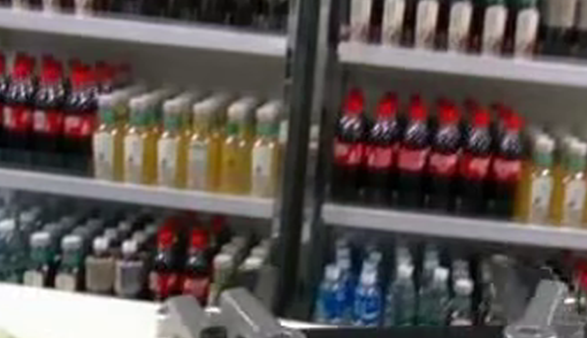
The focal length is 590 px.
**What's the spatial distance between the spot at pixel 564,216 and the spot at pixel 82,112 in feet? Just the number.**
3.7

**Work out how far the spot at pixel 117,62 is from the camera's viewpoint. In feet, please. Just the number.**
5.5

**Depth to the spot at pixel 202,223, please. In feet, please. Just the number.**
5.0

